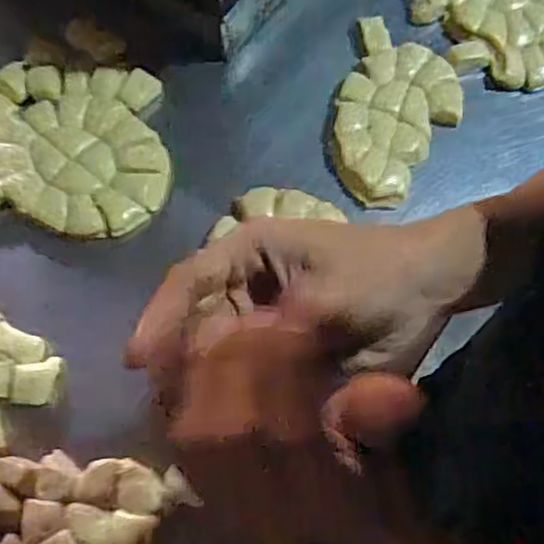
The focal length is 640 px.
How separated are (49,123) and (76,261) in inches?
5.47

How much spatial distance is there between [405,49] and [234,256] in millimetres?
474

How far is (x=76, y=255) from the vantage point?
2.116 ft

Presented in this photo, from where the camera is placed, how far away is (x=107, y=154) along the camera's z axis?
0.64 m

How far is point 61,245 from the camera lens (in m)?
0.64

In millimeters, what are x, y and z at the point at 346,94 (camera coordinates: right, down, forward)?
(78, -177, 664)

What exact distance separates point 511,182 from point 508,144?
0.04 metres

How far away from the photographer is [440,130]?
25.81 inches

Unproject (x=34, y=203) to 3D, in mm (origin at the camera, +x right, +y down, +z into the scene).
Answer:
(-219, -61, 621)

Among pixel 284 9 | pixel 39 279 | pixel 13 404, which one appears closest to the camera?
pixel 13 404

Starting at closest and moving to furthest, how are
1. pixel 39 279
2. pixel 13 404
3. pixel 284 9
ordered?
pixel 13 404, pixel 39 279, pixel 284 9

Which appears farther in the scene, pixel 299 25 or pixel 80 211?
pixel 299 25

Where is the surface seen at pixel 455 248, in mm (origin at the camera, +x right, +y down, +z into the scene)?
(90, -11, 309)

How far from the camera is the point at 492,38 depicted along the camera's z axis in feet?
2.24

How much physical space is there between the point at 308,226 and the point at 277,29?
1.678 feet

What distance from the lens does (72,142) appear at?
0.65 meters

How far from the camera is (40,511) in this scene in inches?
20.40

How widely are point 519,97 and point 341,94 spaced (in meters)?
0.19

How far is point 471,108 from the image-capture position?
0.67m

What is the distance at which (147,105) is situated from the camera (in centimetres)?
68.7

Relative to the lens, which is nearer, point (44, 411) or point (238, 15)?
point (44, 411)

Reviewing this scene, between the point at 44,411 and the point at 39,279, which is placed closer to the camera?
the point at 44,411

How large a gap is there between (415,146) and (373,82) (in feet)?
0.27
